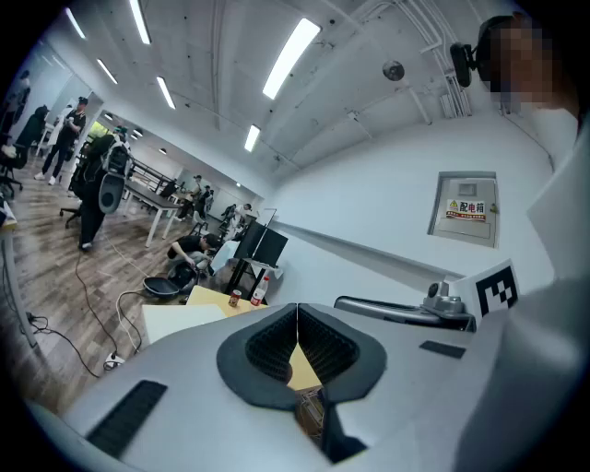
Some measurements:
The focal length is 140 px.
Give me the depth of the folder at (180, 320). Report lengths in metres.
0.36 m
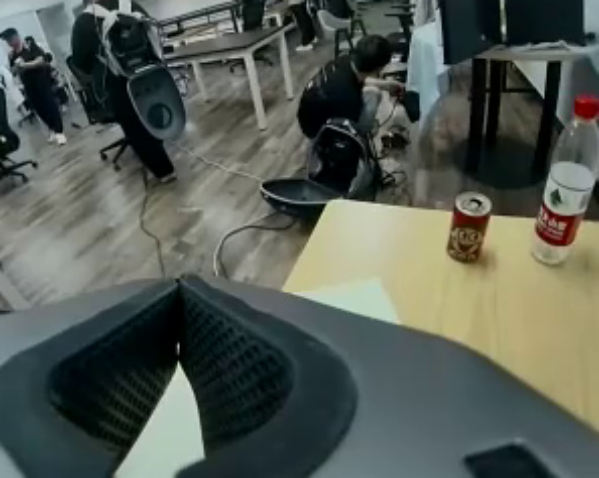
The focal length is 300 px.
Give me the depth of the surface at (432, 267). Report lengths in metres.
0.49 m
